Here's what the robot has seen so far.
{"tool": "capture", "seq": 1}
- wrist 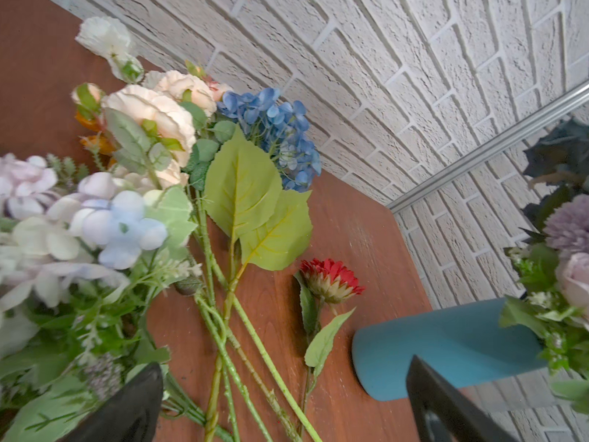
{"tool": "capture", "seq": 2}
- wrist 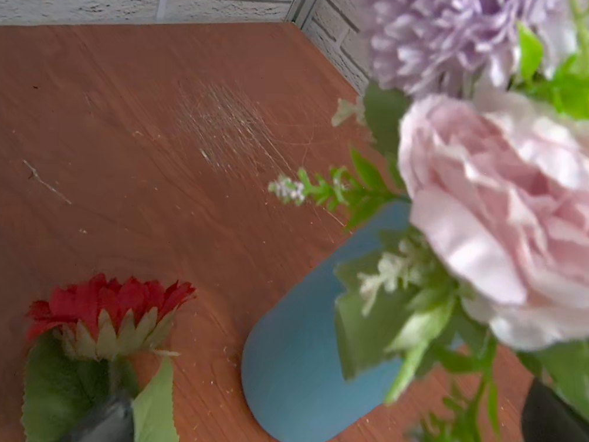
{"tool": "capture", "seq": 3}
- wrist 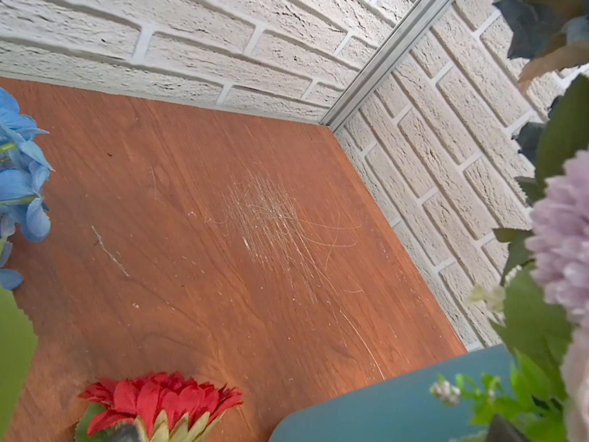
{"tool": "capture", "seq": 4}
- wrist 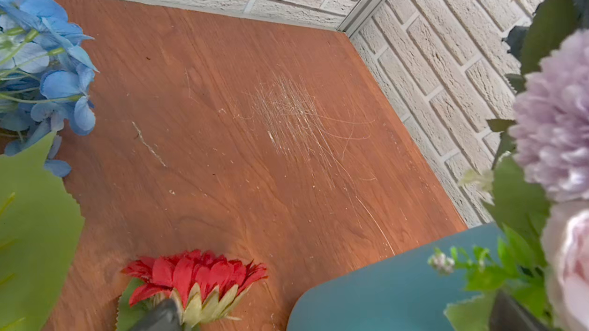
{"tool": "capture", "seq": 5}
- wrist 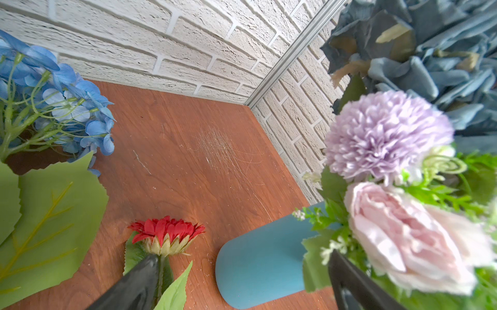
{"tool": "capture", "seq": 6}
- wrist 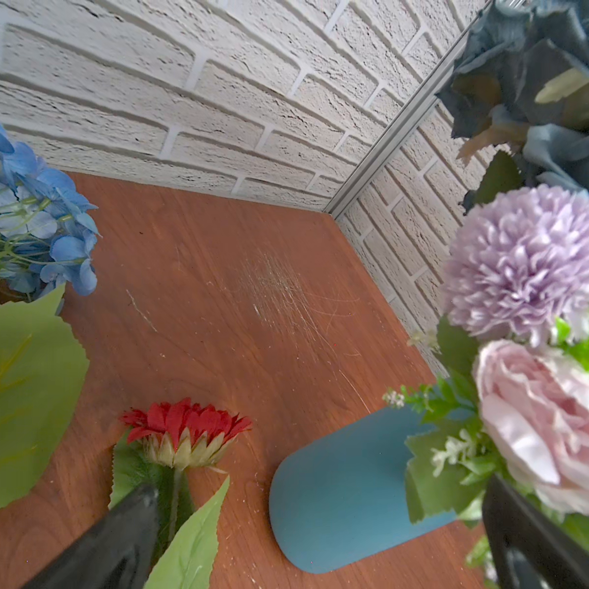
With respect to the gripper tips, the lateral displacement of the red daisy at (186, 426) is 96 mm to the left.
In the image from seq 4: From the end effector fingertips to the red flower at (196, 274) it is 150 mm.
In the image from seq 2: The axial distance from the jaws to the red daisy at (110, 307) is 113 mm.
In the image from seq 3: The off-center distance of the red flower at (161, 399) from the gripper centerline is 88 mm to the left.
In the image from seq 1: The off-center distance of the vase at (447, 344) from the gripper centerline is 198 mm to the right.
